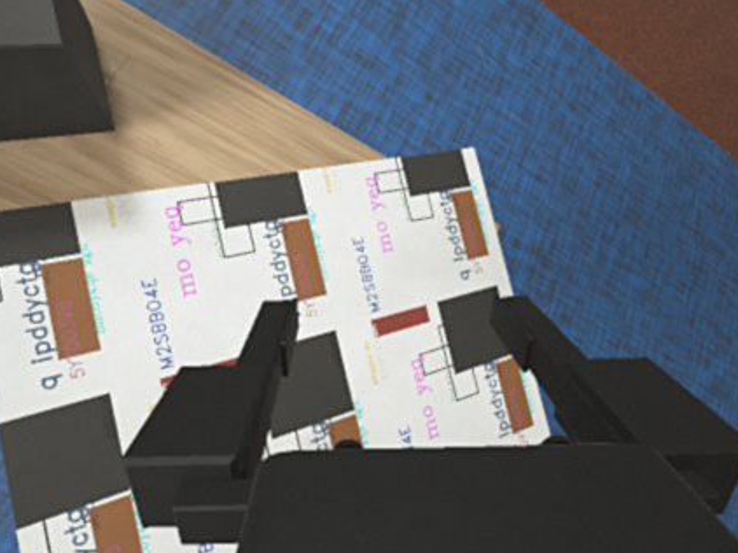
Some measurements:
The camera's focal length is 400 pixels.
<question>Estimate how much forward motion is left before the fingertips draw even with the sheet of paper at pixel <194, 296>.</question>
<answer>68mm</answer>
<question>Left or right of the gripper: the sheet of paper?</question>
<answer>left</answer>
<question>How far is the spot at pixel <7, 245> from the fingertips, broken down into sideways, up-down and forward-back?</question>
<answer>182mm left / 6mm up / 58mm forward</answer>
